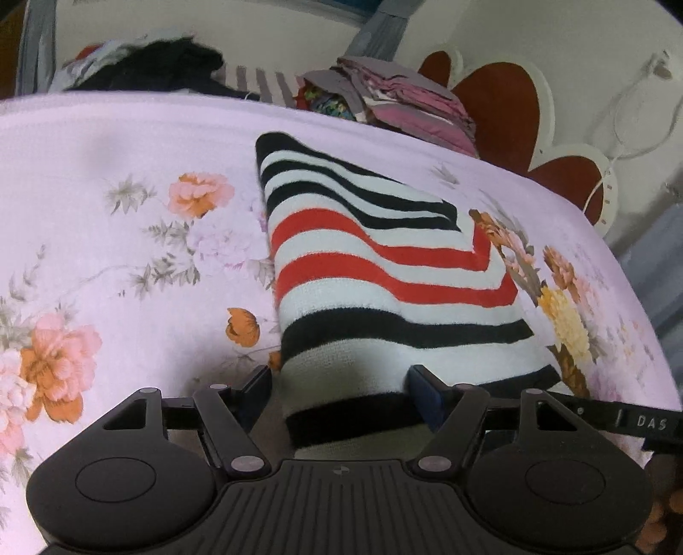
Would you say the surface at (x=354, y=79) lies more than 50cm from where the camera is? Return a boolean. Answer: True
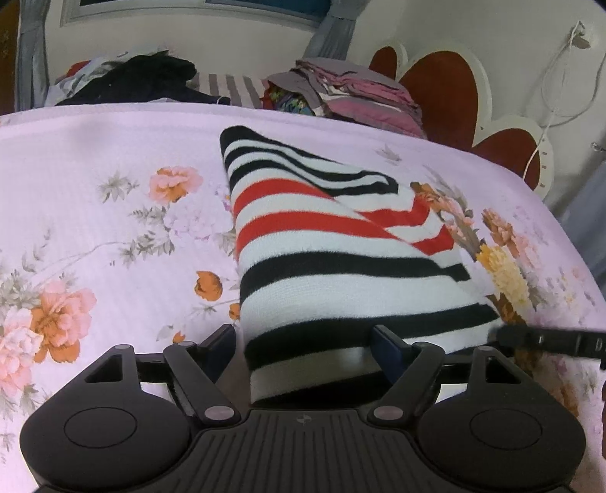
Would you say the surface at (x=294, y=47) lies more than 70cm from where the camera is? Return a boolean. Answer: True
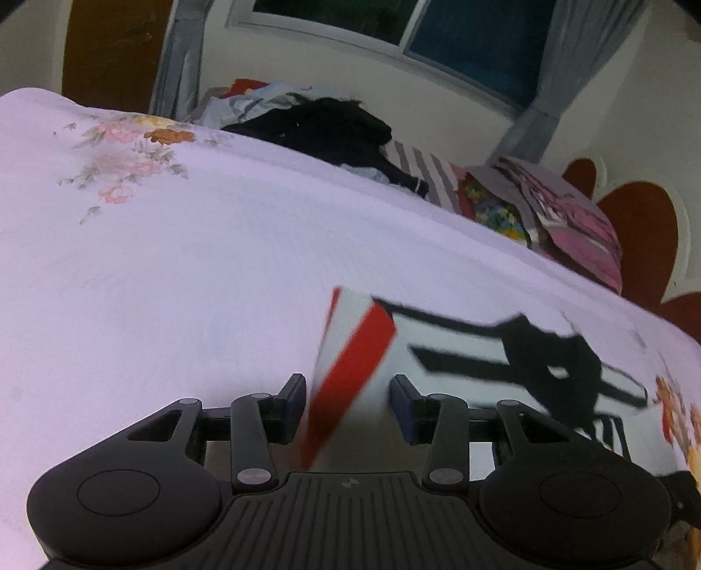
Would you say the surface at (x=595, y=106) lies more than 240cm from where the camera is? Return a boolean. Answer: False
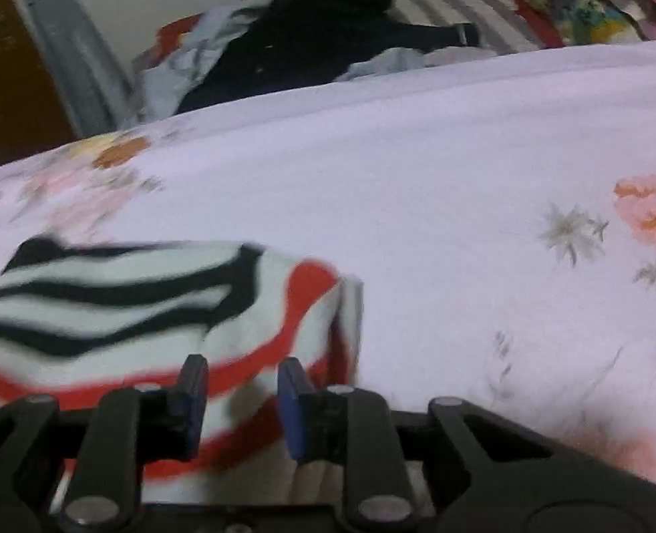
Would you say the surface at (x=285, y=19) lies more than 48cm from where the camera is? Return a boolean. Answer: True
